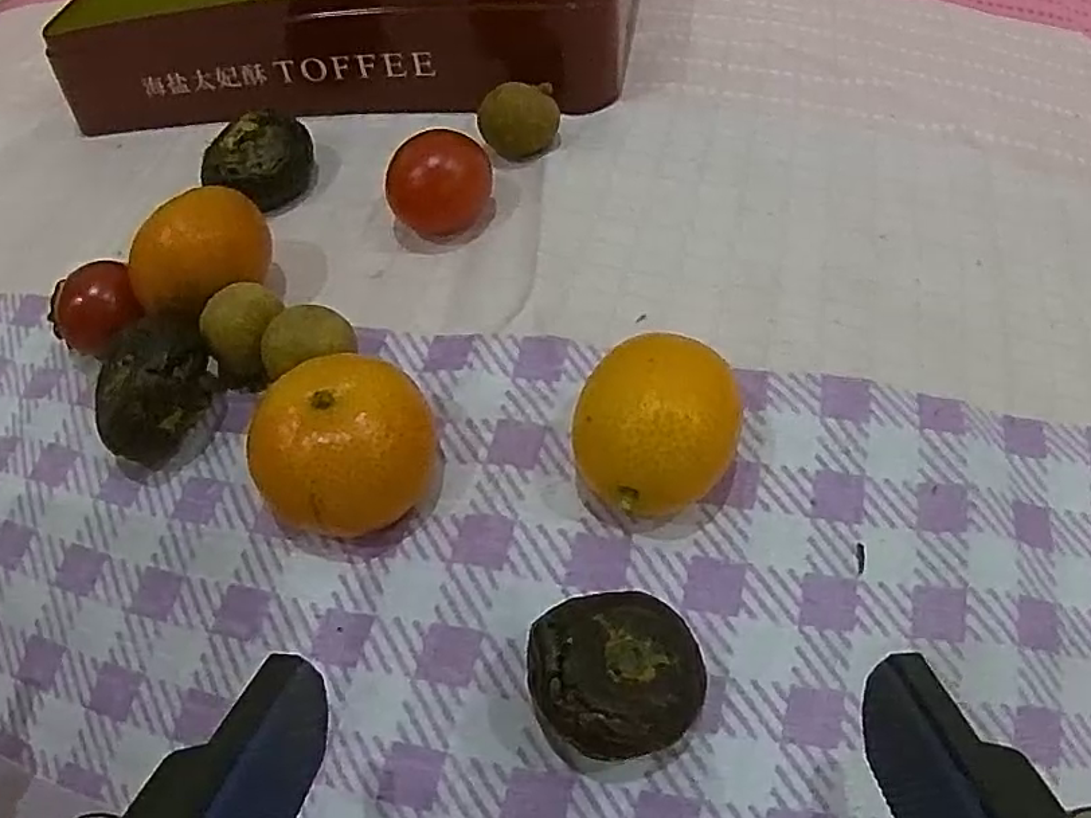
Would the dark wrinkled fruit at x=616, y=676 be narrow enough to fit between fingers spread 1.8 centimeters apart? nope
Across the image, toward the dark wrinkled fruit at x=616, y=676, which way does the checked cloth at x=1072, y=634 need to go? Left or right? left
